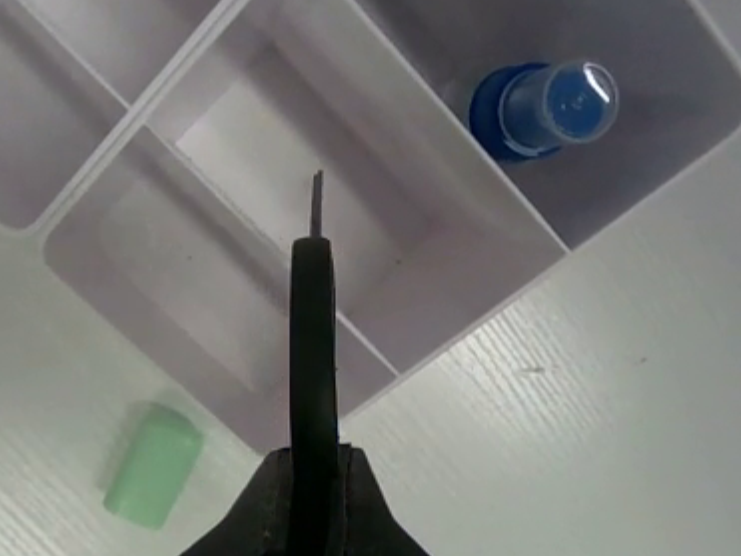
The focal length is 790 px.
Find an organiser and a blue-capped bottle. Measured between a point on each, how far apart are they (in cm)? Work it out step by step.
Organiser: pixel (132, 57), depth ≈ 26.9 cm
Blue-capped bottle: pixel (532, 111), depth ≈ 17.2 cm
Difference across the image ≈ 12.4 cm
Depth difference = 26.9 − 17.2 = 9.7 cm
Straight-line distance = √(difference across the image² + depth difference²) = √(12.4² + 9.7²) = 15.7 cm
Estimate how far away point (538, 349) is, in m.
0.312
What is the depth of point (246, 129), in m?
0.280
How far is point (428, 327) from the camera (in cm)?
22.1
